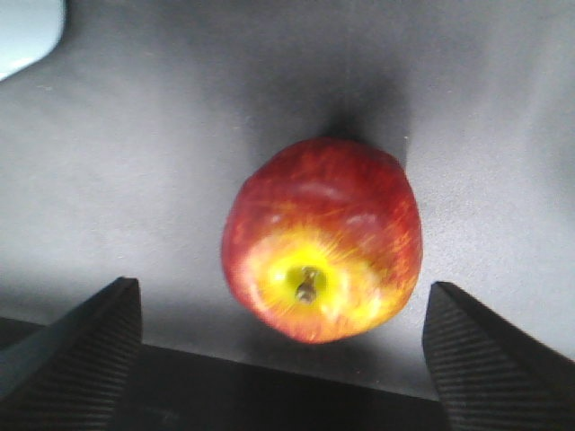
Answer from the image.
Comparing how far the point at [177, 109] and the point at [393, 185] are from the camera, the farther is the point at [177, 109].
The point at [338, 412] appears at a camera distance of 237 millimeters.
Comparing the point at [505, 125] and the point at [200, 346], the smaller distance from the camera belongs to the point at [505, 125].
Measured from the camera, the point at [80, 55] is 222 millimeters away.
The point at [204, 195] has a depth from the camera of 236 millimeters.
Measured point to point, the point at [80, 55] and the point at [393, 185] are 170 millimeters apart.
